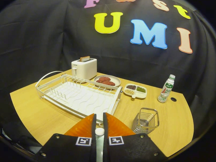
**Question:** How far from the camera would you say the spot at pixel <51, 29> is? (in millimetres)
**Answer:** About 658 millimetres.

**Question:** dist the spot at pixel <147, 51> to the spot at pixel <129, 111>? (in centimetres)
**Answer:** About 60.3 centimetres.

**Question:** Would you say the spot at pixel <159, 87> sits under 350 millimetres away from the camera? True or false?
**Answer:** False.

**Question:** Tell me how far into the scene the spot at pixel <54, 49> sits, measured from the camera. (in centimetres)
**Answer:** About 83.3 centimetres.

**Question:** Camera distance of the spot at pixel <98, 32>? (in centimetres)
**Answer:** About 74.8 centimetres.

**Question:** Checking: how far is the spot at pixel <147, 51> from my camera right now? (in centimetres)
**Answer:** About 68.1 centimetres.

